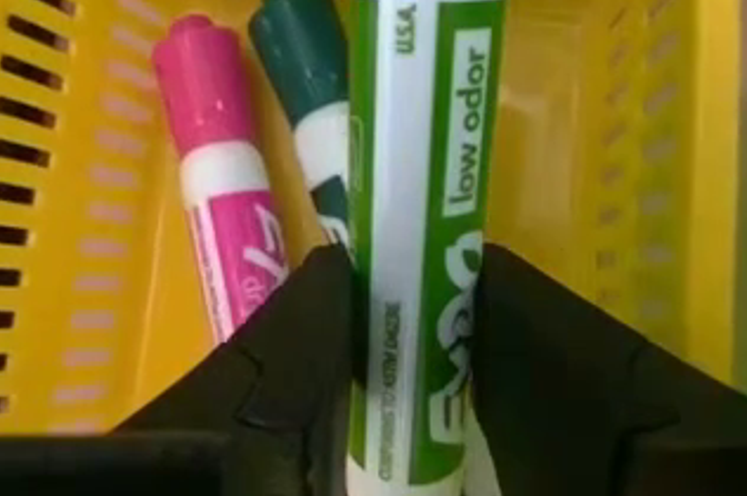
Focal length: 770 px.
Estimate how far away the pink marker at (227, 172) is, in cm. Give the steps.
Physical span ≈ 1.6 cm
Edges: (179, 184), (262, 165)
Span in the image = √((262 − 179)² + (184 − 165)²) = 85 px
Depth = focal length × physical span ÷ span in the image = 770 × 1.6 ÷ 85 = 14.5 cm
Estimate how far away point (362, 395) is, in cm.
9.6
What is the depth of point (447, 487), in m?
0.101
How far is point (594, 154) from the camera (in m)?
0.133
